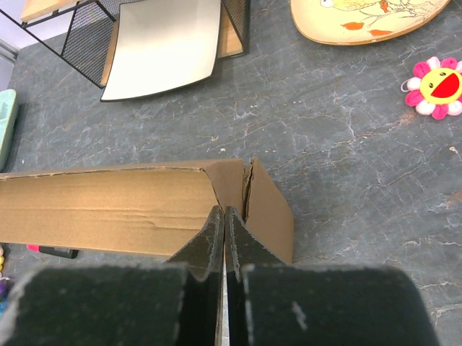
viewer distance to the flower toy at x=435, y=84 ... 0.298 meters
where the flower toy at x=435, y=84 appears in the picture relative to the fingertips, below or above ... above
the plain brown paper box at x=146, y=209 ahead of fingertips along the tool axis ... 0.026 meters
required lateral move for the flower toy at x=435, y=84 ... right
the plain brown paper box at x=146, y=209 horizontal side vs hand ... left
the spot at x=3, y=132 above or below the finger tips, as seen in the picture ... above
